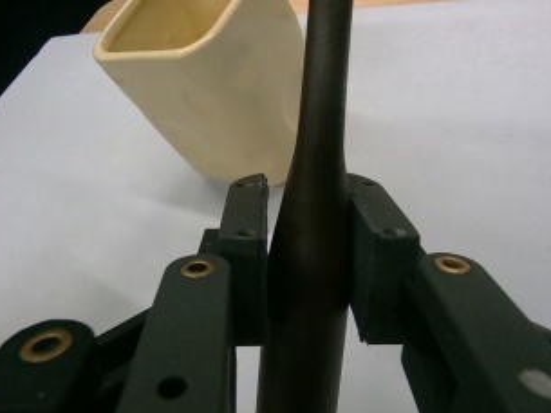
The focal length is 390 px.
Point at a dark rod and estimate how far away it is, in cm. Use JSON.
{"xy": [309, 267], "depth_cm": 8.6}
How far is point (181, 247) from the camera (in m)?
0.256
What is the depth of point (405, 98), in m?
0.253
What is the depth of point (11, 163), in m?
0.392
